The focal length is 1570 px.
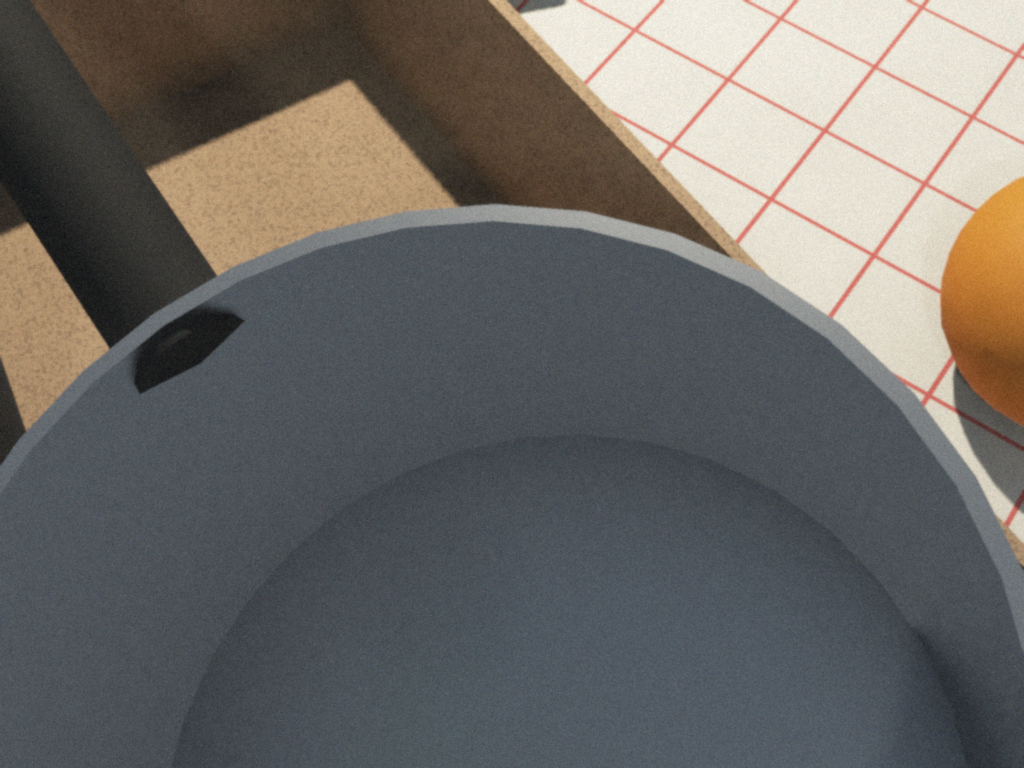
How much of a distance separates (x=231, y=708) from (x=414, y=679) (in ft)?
0.128

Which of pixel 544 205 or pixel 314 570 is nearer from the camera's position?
pixel 314 570

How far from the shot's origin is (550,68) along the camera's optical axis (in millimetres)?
423

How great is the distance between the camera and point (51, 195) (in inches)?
10.35

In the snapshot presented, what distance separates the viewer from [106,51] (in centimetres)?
47.1

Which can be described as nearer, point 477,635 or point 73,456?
point 73,456

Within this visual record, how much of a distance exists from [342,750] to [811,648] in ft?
0.313

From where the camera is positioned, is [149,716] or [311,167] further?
[311,167]

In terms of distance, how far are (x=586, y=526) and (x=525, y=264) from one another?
8.0cm

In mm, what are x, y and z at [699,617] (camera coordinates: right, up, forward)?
(37, -46, 310)

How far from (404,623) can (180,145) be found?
0.737 ft

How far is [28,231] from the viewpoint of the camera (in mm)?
468

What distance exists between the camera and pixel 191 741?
322mm

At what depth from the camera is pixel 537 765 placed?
306 millimetres

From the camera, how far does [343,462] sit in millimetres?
319

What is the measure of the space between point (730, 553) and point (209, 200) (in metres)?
0.233

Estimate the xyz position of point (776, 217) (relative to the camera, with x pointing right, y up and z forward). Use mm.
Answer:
(84, 53, 501)

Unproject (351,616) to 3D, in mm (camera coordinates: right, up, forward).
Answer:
(-33, -48, 325)

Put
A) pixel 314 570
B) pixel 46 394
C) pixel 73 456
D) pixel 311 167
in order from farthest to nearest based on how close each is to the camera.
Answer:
pixel 311 167, pixel 46 394, pixel 314 570, pixel 73 456

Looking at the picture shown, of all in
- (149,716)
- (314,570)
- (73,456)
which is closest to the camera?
(73,456)

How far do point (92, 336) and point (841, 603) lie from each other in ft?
0.789

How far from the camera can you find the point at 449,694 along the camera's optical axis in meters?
0.315

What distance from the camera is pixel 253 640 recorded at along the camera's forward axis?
0.328 metres
